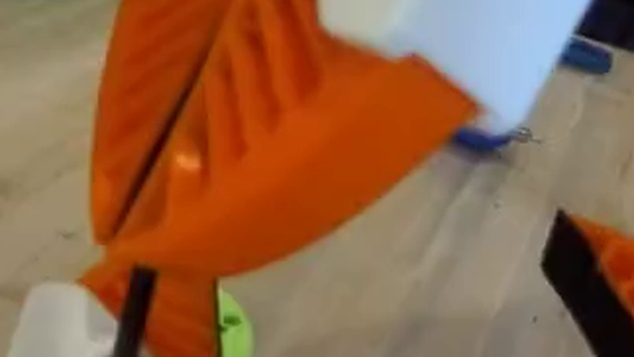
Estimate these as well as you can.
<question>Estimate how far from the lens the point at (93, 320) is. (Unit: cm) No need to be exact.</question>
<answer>Around 13 centimetres.</answer>
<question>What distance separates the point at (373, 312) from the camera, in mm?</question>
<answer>Estimated at 420 millimetres.</answer>
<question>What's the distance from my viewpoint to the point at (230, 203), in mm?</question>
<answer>The depth is 123 millimetres.</answer>
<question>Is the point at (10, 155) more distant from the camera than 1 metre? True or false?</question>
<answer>false</answer>
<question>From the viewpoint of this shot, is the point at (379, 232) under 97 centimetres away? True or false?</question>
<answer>true</answer>
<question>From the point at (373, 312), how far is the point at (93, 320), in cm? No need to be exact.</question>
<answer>30 centimetres</answer>
